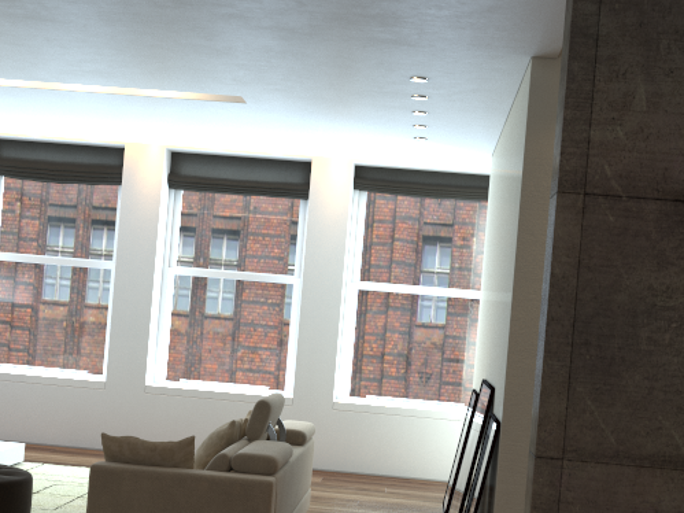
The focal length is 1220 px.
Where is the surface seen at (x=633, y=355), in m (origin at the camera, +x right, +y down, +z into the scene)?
(1.10, 0.38, 4.57)

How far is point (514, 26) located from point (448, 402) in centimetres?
638

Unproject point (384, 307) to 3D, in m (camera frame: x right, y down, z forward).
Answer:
(0.42, 0.51, 12.02)

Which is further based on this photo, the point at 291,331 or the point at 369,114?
the point at 291,331

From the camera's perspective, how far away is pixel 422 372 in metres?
12.0

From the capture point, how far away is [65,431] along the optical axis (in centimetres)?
1183

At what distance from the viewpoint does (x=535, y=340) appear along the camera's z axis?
21.7 ft

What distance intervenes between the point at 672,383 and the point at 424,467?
7.20 meters

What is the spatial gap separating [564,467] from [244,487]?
237 centimetres

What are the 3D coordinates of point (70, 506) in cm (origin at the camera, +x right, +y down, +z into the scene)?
(-189, 174, 839)

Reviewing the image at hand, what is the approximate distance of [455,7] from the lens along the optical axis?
229 inches

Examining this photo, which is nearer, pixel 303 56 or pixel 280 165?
pixel 303 56

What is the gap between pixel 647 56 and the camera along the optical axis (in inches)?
182

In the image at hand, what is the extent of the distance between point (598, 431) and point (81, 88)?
570 cm

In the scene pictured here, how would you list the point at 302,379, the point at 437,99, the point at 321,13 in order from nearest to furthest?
1. the point at 321,13
2. the point at 437,99
3. the point at 302,379

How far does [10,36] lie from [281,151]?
14.5 ft

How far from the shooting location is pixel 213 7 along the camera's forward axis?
20.4 ft

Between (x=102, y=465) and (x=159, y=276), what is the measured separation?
565cm

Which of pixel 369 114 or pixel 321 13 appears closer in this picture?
pixel 321 13

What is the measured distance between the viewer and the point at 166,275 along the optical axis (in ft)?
40.0

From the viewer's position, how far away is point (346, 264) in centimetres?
1191

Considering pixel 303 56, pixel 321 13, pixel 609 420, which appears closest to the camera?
pixel 609 420

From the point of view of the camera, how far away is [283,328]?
12.1 metres
